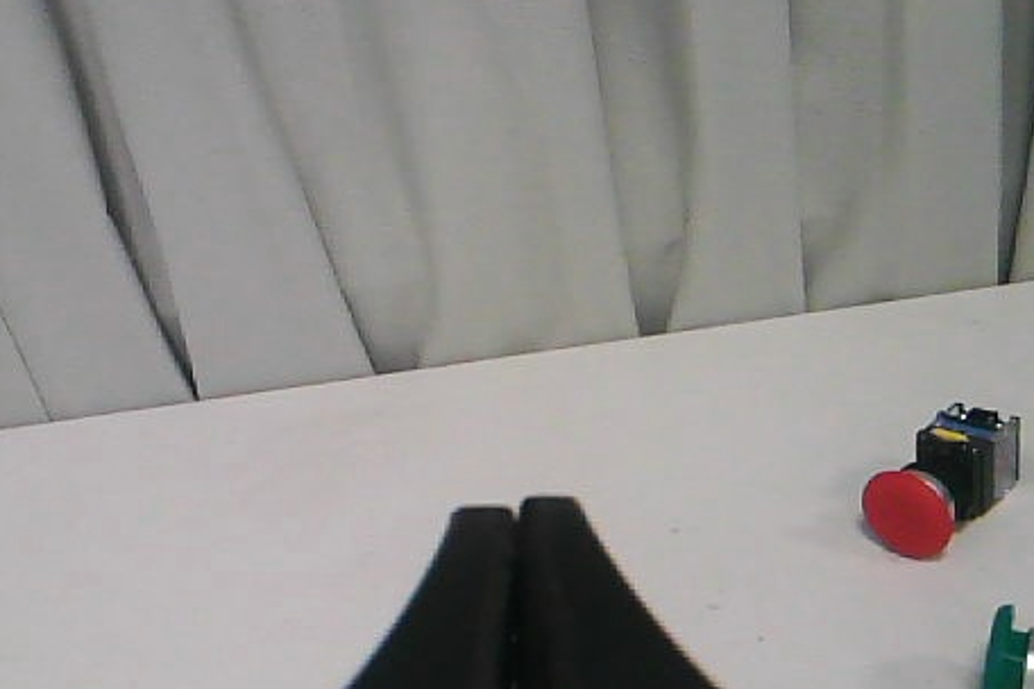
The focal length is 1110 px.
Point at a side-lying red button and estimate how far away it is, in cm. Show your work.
Position in the image: (905, 511)
Opposite edges: (862, 514), (953, 514)
Apparent span = 953 - 862 = 91 px
Physical span ≈ 3.6 cm
Depth = focal length × physical span / apparent span = 1110 × 3.6 / 91 = 43.9 cm
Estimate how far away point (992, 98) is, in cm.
62.3
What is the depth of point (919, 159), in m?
0.64
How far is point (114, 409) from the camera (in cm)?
68.6
